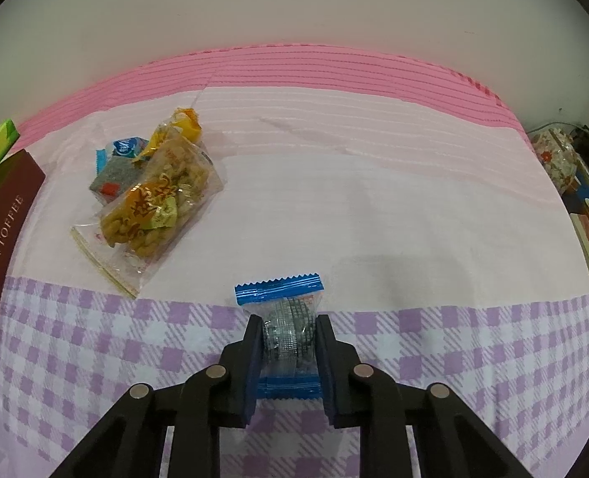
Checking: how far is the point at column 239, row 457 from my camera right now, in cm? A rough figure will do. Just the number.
9
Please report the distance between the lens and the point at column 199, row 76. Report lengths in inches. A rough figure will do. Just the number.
11
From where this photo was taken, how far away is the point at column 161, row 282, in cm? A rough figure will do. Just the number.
14
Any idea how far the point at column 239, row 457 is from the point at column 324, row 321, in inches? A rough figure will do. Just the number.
3
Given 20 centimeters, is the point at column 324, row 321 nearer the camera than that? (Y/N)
Y.
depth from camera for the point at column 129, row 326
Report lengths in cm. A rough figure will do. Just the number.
12
